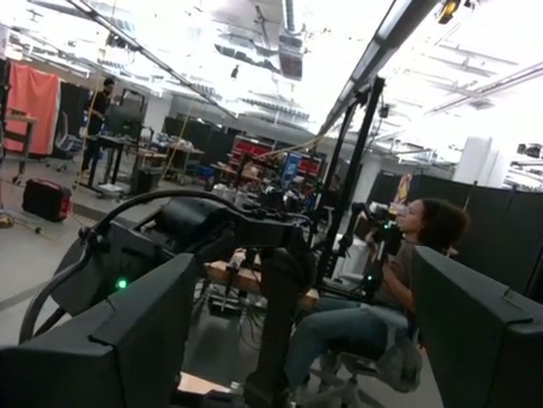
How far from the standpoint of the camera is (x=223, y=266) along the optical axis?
1708mm

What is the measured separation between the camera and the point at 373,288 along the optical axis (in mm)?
1826

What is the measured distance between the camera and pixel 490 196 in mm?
3648

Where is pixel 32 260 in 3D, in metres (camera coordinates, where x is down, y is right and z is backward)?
(0.484, -2.067, -3.045)

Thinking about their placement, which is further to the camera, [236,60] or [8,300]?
[236,60]

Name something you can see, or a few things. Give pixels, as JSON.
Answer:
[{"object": "seated person", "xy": [405, 272]}]

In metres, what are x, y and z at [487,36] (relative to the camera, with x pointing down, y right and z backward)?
(-1.548, 1.996, -3.474)

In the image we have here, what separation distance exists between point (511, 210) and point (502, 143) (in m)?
1.56

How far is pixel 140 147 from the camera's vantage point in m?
5.64

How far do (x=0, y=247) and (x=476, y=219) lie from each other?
445.3cm

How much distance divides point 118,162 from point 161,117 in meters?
0.97

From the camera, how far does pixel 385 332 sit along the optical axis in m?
1.74

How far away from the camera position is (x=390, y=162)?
5.61 metres

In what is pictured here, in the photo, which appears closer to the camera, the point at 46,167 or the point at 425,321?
the point at 425,321

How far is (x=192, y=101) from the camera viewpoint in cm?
560.8

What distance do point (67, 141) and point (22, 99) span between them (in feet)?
2.67

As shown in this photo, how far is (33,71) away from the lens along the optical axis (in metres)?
5.13

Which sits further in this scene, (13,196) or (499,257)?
(13,196)
